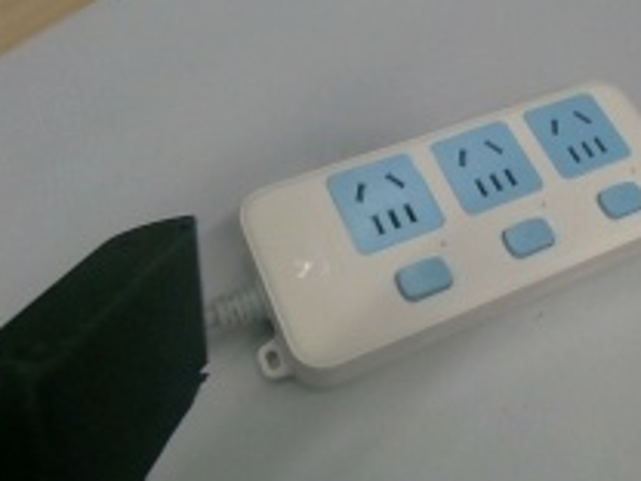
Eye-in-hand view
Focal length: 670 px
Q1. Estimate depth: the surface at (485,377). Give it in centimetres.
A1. Approximately 24.1cm.

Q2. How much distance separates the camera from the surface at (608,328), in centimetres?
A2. About 24.8cm.

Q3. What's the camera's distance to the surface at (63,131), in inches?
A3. Depth: 11.3in.

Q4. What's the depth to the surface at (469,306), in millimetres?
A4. I'd say 223mm.

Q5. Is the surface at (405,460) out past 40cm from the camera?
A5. no

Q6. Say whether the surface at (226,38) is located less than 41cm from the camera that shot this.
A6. yes

